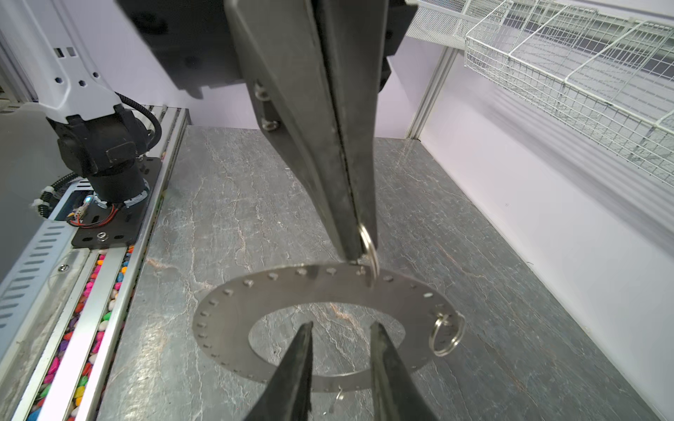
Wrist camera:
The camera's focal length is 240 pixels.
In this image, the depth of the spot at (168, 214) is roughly 40.5cm.
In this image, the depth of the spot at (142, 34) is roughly 5.9cm.
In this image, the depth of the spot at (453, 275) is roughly 44.7cm.
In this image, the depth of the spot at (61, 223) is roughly 35.0cm.
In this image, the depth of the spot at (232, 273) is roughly 35.7cm.
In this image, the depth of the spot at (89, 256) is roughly 32.9cm.
